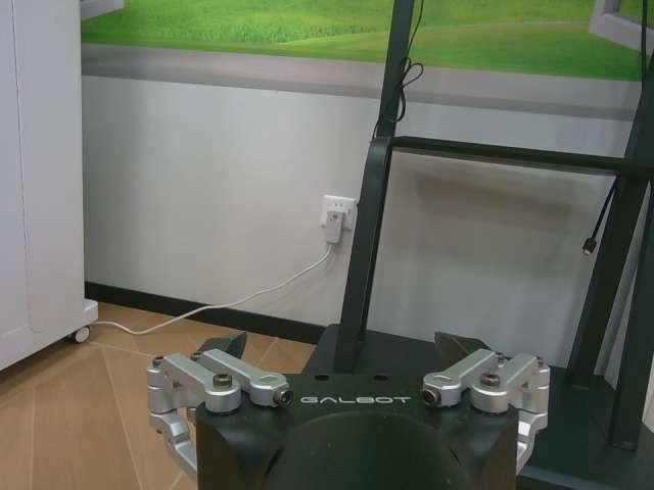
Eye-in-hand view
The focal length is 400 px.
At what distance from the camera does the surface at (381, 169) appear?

It's 0.789 m away.

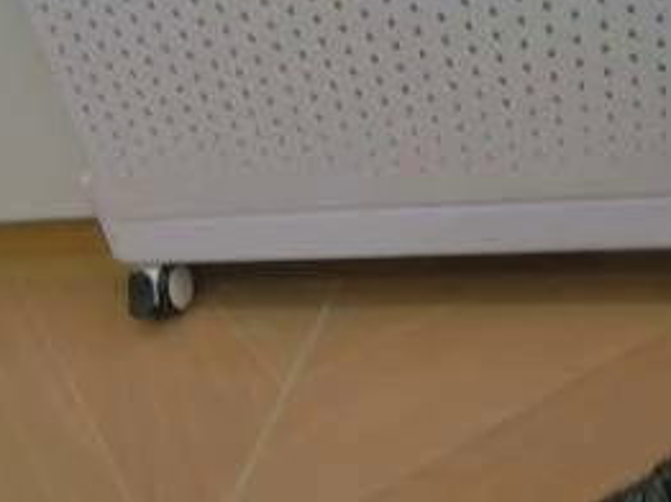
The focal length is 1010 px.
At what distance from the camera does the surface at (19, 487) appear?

It's 0.733 m away.

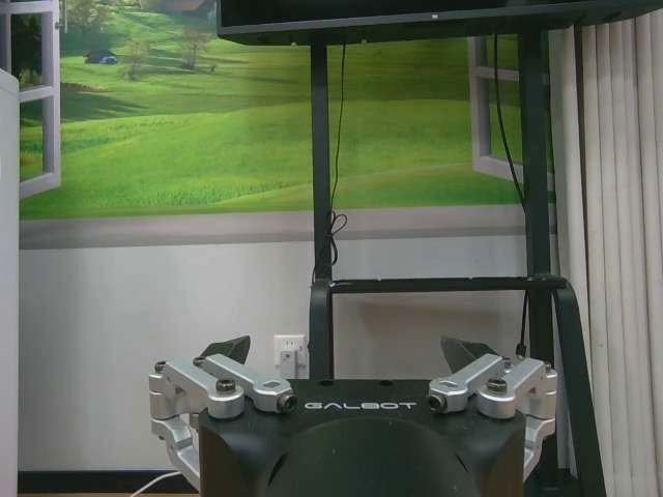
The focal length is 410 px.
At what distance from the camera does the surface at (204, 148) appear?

It's 1.119 m away.

